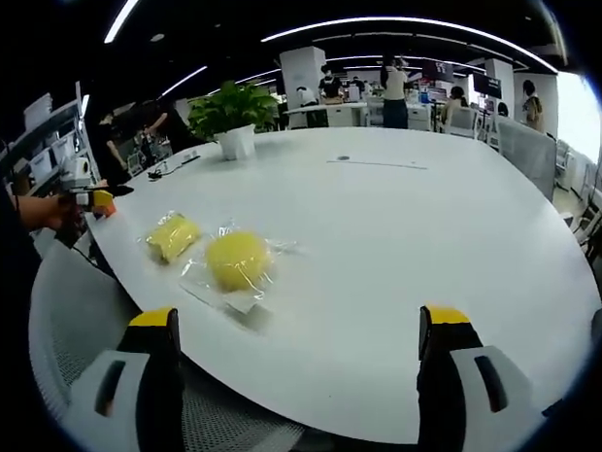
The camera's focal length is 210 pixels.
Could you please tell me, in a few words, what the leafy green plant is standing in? A white pot
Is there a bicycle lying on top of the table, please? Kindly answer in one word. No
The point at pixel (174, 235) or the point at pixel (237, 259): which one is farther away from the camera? point at pixel (174, 235)
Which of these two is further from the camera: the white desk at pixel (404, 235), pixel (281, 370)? white desk at pixel (404, 235)
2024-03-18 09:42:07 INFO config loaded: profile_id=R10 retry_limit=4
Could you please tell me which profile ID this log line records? The log line records the profile ID R10.
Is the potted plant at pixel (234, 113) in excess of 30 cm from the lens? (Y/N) Y
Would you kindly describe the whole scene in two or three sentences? A large white table fills most of the view, with two yellow items in clear plastic wrapping and a potted green plant on it. Gripper jaws with yellow tips show at the bottom edge, and another gripper is at the left. Several people and more desks are visible in the office-like room behind.
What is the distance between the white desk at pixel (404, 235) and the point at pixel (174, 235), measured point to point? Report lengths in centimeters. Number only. 37.4
